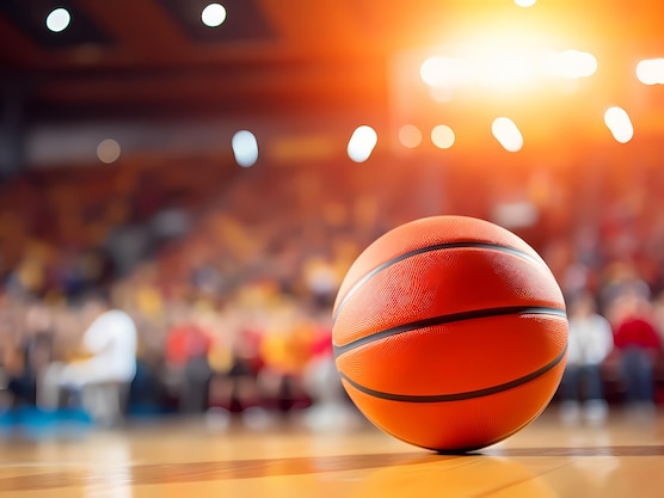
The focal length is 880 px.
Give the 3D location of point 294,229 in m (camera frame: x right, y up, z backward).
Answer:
(-0.46, 0.23, -10.74)

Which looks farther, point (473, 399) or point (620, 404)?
point (620, 404)

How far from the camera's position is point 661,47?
10.8 metres

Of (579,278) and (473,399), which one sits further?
(579,278)

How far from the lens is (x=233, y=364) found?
26.1 feet

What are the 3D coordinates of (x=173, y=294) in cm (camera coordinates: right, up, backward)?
(-167, -48, -922)

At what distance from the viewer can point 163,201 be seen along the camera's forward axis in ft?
38.5

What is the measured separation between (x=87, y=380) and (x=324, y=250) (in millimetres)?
4373

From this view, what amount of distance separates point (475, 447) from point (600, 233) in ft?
26.6

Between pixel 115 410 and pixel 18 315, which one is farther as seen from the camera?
pixel 18 315

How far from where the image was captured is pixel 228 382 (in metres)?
7.98

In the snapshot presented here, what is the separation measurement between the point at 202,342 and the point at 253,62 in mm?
5387

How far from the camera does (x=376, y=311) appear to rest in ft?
6.28

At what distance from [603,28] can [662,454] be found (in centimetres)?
904

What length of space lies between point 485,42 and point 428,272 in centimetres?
905

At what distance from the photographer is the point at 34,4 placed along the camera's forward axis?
9.29 m

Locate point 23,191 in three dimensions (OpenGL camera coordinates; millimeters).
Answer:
(-4238, 787, -11966)

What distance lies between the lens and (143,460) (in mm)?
2468

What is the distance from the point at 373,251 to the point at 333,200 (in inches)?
364

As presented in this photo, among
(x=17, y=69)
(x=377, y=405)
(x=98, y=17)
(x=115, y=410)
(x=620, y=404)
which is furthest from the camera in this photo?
(x=17, y=69)

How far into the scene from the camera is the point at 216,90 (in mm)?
12668

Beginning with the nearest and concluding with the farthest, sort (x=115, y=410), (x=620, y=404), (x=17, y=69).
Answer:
(x=115, y=410)
(x=620, y=404)
(x=17, y=69)

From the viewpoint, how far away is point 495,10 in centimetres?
956
